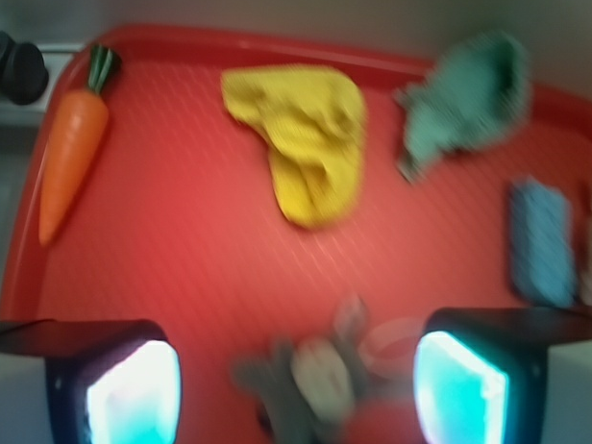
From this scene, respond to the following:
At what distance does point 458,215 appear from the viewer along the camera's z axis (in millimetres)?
201

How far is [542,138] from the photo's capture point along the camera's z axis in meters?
0.216

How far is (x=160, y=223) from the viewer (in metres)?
0.190

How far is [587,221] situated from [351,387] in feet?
0.641

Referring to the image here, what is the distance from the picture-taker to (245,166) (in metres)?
0.198

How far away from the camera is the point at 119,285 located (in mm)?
182

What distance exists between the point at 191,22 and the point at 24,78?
0.123 m

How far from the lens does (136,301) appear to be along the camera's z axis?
18.1 centimetres

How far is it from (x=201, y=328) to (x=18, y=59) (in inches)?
8.59

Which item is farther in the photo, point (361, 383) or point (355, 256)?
point (355, 256)

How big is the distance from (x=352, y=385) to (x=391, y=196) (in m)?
0.113

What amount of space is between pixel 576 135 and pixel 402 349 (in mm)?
202

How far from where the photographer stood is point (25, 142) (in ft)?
0.679

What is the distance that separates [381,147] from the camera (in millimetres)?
207

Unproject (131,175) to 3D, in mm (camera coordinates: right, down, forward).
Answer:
(-104, -30, 195)

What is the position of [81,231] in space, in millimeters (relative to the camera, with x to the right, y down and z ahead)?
(-133, 6, 187)

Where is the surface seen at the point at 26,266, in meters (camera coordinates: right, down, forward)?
(-0.162, 0.027, 0.173)

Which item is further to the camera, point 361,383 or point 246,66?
point 246,66

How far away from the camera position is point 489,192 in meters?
0.206

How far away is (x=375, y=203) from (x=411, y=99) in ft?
0.225
